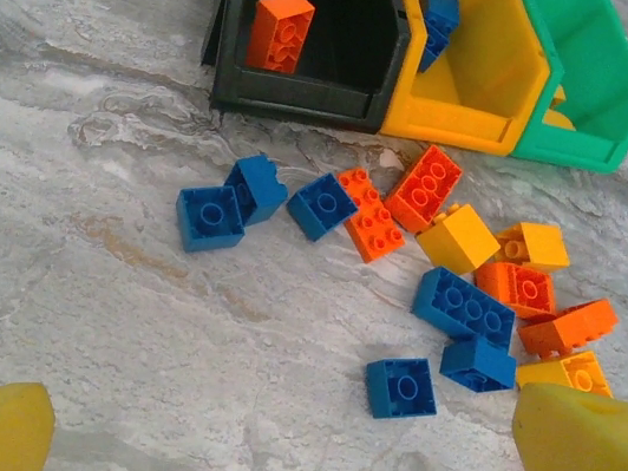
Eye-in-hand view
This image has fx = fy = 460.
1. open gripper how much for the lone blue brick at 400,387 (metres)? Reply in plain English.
The lone blue brick at 400,387 has a width of 0.04 m.
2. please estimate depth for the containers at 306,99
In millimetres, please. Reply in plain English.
The containers at 306,99 lies at roughly 299 mm from the camera.
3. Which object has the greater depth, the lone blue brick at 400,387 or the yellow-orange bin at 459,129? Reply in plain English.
Measured from the camera, the farther of the lone blue brick at 400,387 and the yellow-orange bin at 459,129 is the yellow-orange bin.
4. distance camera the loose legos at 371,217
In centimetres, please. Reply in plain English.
Looking through the camera, the loose legos at 371,217 is about 31 cm away.
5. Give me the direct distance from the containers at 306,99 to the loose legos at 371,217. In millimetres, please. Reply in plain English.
The actual distance between the containers at 306,99 and the loose legos at 371,217 is close to 89 mm.
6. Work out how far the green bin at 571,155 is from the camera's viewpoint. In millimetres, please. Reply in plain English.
The camera sees the green bin at 571,155 at a depth of 380 mm.
